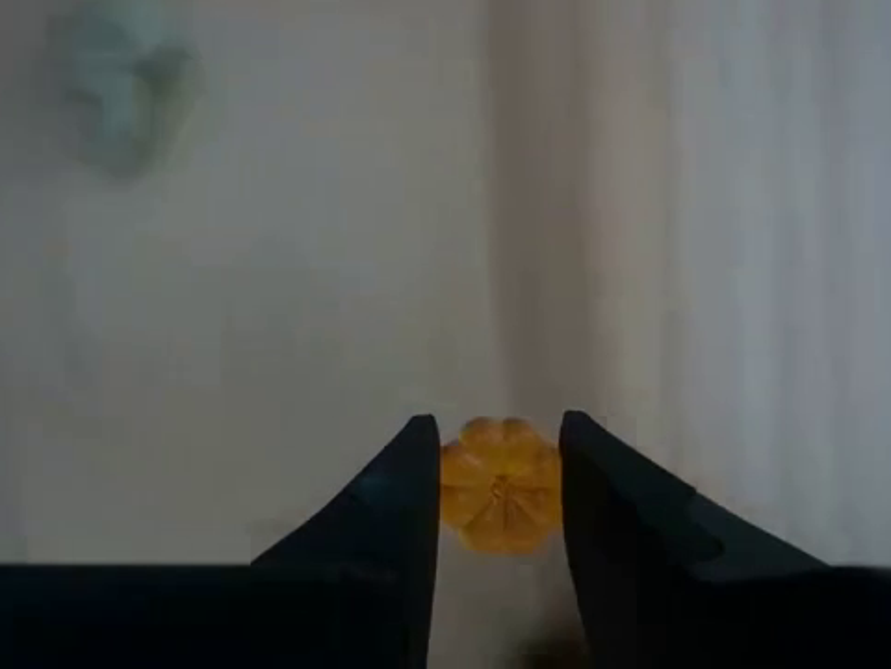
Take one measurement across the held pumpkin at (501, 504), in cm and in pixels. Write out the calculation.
True size: about 2.2 cm
Edges: (501, 419), (501, 552)
Size in pixels = 552 - 419 = 133 px
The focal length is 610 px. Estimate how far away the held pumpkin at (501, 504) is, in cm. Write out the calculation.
Depth = focal length * true size / size in pixels = 610 * 2.2 / 133 = 10.1 cm
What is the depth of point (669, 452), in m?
0.167
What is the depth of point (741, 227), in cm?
16.9
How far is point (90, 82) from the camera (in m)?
0.122
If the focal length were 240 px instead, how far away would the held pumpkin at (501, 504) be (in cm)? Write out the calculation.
Depth = focal length * true size / size in pixels = 240 * 2.2 / 133 = 4.0 cm
